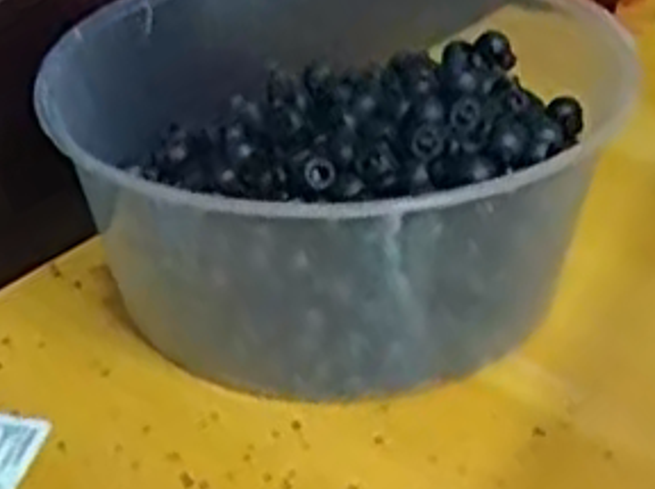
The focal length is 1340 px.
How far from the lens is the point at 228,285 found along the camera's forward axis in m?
0.506

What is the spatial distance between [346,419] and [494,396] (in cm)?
5.6

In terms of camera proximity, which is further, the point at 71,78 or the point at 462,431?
the point at 71,78

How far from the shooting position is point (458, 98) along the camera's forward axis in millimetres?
535

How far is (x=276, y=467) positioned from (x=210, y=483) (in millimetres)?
25

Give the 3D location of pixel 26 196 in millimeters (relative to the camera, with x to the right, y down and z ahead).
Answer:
(-174, -28, 759)

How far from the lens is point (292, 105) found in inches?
22.41

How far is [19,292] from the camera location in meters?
0.582

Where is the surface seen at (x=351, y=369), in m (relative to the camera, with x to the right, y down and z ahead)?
(0.009, 0.046, 0.496)

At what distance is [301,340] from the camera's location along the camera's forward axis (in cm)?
49.1

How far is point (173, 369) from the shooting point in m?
0.522

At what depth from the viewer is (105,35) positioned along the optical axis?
573 mm

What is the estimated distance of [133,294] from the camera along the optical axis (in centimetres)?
54.9

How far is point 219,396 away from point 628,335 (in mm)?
166

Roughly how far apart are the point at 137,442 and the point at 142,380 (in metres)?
0.034

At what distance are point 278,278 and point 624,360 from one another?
14.1cm

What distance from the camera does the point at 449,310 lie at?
49.2 cm

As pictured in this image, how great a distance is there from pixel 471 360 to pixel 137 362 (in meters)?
0.131

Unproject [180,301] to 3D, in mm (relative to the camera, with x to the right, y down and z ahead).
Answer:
(-57, 22, 520)
